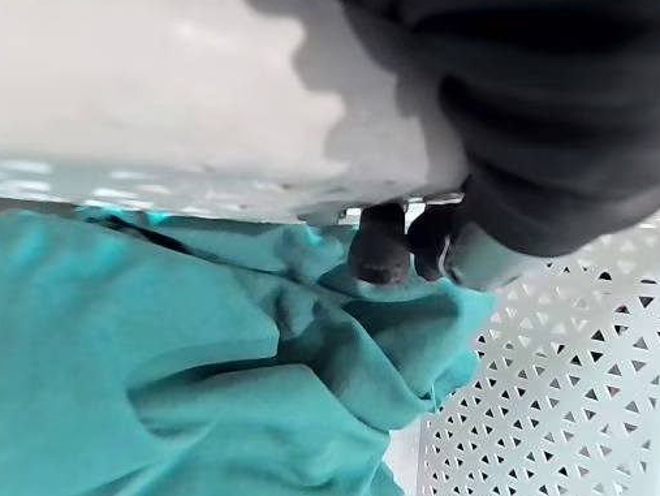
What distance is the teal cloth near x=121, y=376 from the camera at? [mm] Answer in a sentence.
It's roughly 122 mm from the lens.

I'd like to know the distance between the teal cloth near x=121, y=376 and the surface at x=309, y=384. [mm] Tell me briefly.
Around 60 mm.

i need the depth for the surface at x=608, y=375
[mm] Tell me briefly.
179 mm or so.

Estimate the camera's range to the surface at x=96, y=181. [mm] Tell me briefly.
Approximately 80 mm.

